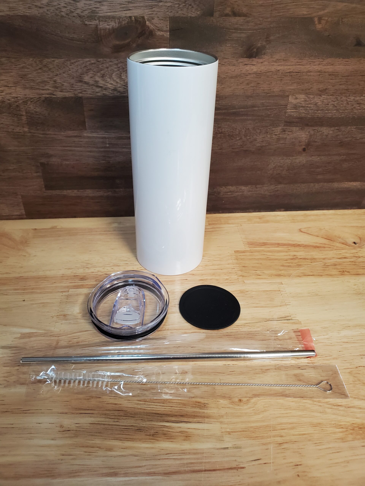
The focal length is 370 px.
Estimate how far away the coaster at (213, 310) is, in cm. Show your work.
Edge pixels: (179, 307), (240, 307)
Actual size ≈ 5.9 cm
Size in the image = 240 - 179 = 61 px
Depth = focal length · actual size / size in the image = 370 · 5.9 / 61 = 35.8 cm
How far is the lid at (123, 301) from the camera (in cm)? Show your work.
Edge pixels: (87, 305), (168, 305)
Actual size ≈ 7.5 cm
Size in the image = 168 - 87 = 81 px
Depth = focal length · actual size / size in the image = 370 · 7.5 / 81 = 34.3 cm
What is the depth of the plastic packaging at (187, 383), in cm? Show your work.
Edge pixels: (28, 379), (343, 381)
Actual size ≈ 24.8 cm
Size in the image = √((343 - 28)² + (381 - 379)²) = 315 px
Depth = focal length · actual size / size in the image = 370 · 24.8 / 315 = 29.1 cm
